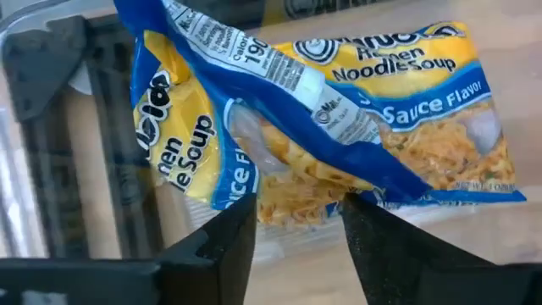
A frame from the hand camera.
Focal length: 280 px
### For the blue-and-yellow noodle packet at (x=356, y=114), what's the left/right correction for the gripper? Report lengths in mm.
right by 20

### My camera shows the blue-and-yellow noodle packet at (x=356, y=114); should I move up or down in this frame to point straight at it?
up

